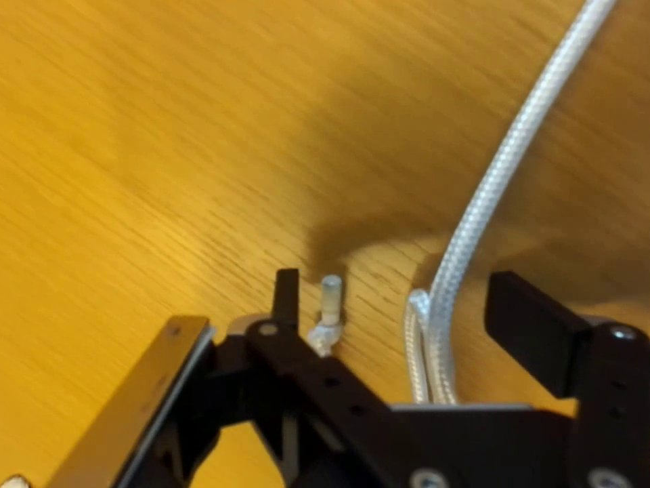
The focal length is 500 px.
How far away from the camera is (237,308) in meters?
0.19

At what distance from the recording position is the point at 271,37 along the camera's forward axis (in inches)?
6.10

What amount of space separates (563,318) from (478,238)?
35mm

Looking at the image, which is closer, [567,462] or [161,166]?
[567,462]

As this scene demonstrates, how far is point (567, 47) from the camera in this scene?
0.433ft

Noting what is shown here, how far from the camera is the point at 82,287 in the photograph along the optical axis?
8.15 inches

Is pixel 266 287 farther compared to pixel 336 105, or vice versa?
pixel 266 287

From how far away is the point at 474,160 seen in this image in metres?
0.15

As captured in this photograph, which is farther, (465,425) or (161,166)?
(161,166)

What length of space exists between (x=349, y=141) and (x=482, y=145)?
0.04 metres

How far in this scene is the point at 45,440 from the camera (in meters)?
0.25

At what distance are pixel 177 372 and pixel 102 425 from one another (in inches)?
0.71

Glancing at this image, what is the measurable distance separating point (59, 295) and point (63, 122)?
0.08 m

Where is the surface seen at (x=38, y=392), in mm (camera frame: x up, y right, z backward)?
(-72, -138, -237)

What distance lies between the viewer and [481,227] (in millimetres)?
152

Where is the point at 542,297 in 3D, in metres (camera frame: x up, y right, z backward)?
(-0.015, 0.061, -0.141)

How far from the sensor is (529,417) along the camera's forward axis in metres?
0.10
